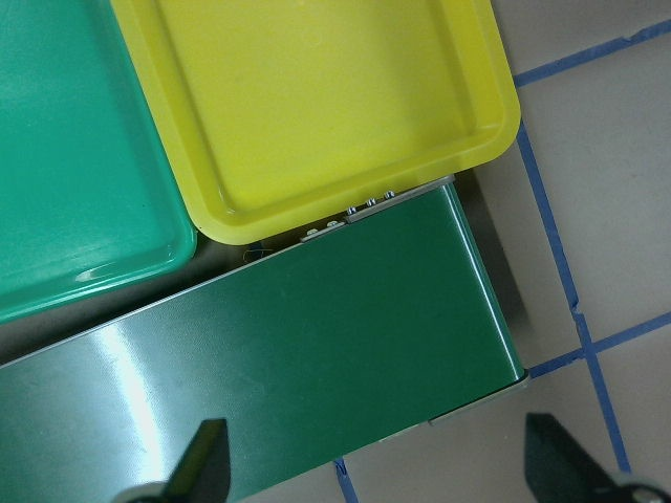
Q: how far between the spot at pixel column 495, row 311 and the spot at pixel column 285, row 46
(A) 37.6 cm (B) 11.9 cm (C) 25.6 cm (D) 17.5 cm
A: C
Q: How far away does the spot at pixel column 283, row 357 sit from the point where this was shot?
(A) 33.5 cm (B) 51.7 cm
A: A
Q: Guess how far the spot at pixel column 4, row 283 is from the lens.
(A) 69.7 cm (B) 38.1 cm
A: B
